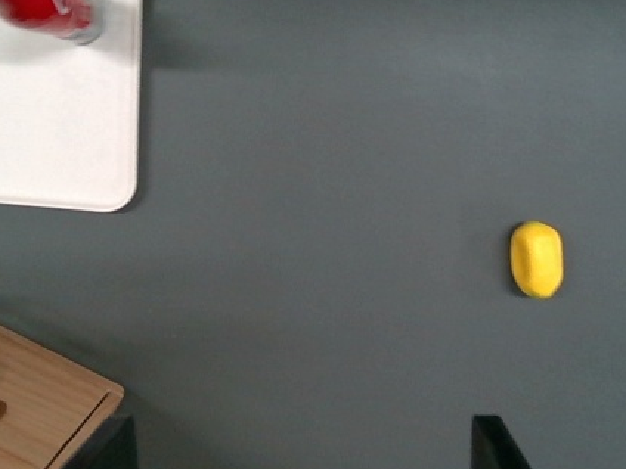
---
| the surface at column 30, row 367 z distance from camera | 59.5 centimetres |
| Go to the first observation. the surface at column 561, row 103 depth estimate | 58.4 centimetres |
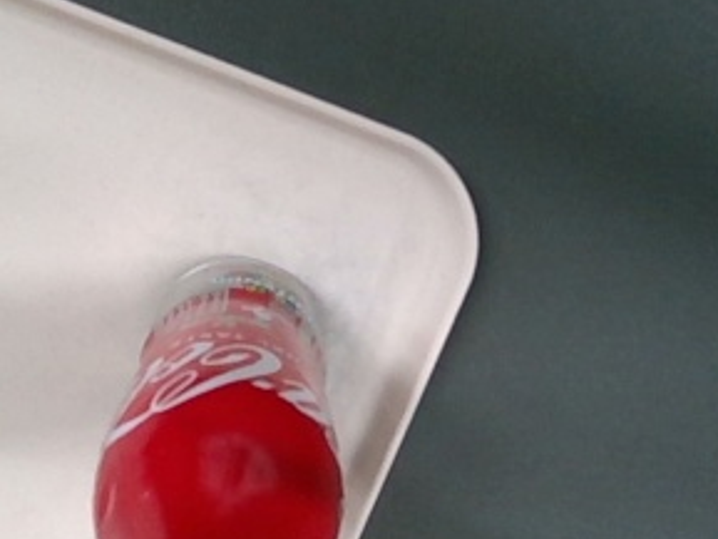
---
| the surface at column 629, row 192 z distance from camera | 30.7 centimetres |
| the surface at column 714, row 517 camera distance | 32.5 centimetres |
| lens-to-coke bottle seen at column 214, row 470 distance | 16.3 centimetres |
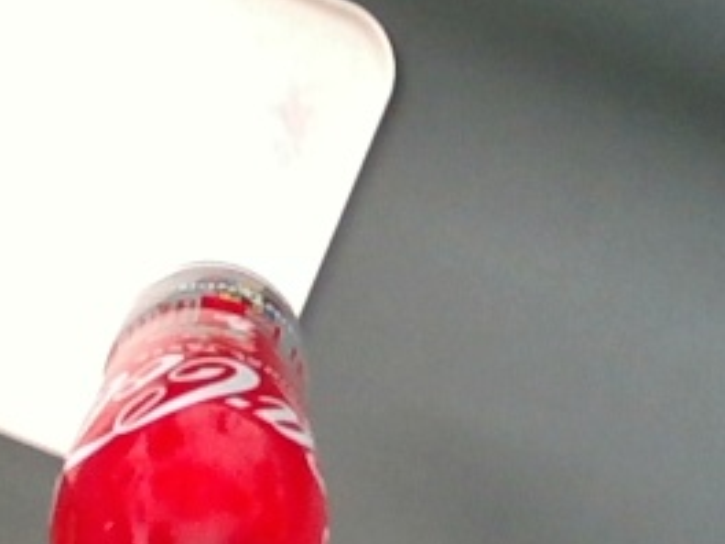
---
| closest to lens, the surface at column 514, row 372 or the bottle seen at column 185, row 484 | The bottle seen at column 185, row 484 |
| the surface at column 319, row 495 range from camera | 18.2 centimetres |
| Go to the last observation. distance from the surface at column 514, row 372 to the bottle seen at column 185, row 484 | 42.5 centimetres |
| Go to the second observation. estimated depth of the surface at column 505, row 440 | 31.4 centimetres |
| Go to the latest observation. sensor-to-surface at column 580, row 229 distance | 57.1 centimetres |
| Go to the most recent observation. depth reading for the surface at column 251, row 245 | 54.9 centimetres |
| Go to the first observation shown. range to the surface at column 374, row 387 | 65.2 centimetres |
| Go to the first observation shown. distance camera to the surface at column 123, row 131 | 59.0 centimetres |
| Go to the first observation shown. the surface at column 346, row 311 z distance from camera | 63.3 centimetres |
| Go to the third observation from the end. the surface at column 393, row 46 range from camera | 57.3 centimetres |
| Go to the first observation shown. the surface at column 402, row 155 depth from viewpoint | 59.6 centimetres |
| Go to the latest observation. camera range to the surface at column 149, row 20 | 53.3 centimetres |
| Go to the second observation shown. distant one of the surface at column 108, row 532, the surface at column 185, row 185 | The surface at column 185, row 185 |
